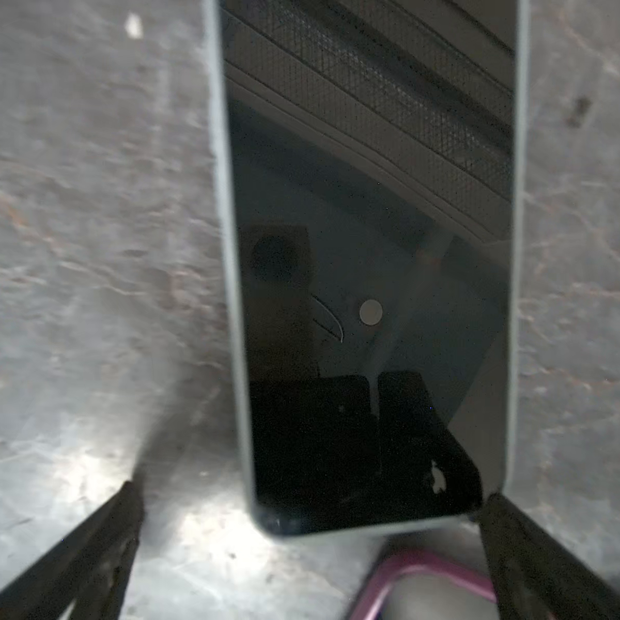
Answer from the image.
Laterally, the pink phone case at (x=422, y=583) lies away from the gripper tips by 34 mm right.
